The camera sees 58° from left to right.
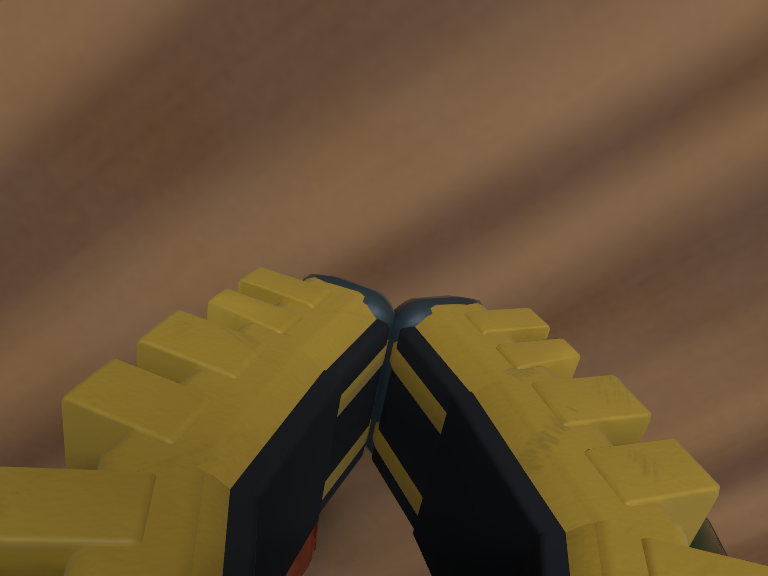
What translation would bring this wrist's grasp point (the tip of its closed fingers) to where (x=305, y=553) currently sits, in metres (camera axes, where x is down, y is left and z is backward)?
(0.061, 0.023, -0.091)

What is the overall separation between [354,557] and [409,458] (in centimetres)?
13.7

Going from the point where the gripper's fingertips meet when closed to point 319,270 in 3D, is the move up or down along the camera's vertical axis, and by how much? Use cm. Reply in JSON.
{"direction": "up", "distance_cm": 2.2}

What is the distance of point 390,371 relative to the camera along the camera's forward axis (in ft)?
0.377

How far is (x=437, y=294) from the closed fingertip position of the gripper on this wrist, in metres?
0.068

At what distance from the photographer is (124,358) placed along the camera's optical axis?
0.629ft

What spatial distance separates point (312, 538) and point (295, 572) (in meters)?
0.016

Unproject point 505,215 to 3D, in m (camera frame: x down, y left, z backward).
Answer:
(-0.018, -0.030, -0.170)

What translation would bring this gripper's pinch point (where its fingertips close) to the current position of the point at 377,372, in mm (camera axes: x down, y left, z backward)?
(-4, 0, 5)

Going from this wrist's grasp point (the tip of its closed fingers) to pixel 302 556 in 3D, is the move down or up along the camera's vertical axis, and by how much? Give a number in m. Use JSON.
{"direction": "down", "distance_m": 0.063}

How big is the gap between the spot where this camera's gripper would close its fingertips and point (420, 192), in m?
0.066

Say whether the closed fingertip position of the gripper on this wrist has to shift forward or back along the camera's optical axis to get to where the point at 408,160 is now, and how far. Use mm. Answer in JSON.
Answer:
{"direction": "forward", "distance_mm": 46}

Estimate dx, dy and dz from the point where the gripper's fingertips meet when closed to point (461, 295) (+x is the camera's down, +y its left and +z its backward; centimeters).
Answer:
(-1.6, -2.1, -6.4)

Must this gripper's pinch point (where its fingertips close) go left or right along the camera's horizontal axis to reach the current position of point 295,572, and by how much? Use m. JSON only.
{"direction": "left", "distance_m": 0.026}

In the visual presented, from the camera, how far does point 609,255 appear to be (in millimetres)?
175

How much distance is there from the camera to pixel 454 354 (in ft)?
0.339

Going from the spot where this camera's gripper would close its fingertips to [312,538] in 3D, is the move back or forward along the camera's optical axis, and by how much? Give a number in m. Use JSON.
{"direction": "forward", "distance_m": 0.089}

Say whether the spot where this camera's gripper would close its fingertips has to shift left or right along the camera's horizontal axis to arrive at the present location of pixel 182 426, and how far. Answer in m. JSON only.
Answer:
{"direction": "left", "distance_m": 0.022}

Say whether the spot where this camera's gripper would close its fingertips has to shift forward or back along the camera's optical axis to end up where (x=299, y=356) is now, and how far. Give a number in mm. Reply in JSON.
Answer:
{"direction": "back", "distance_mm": 23}
